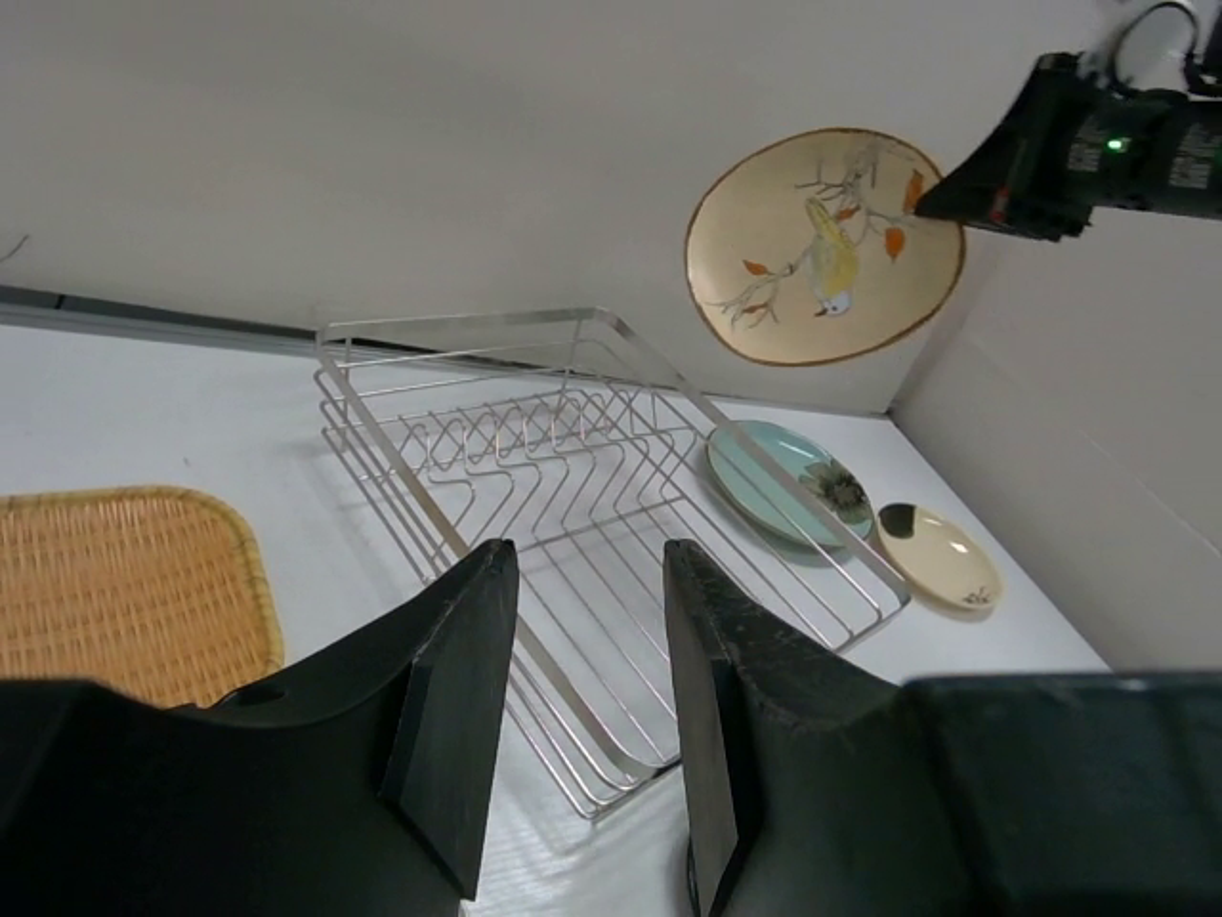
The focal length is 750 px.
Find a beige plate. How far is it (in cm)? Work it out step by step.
Location: (940, 558)
Opposite edges: (879, 523), (1002, 593)
Size in pixels = √((1002 − 879)² + (593 − 523)²) = 142 px
Real size ≈ 14.6 cm
Distance from the camera = focal length × real size ÷ size in pixels = 750 × 14.6 ÷ 142 = 77.1 cm
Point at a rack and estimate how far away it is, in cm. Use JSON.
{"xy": [554, 434], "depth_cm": 74.4}
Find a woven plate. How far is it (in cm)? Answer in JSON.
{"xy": [134, 587], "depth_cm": 44.1}
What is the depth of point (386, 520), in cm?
57.5
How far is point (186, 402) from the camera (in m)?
0.59
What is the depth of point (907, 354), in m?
1.05
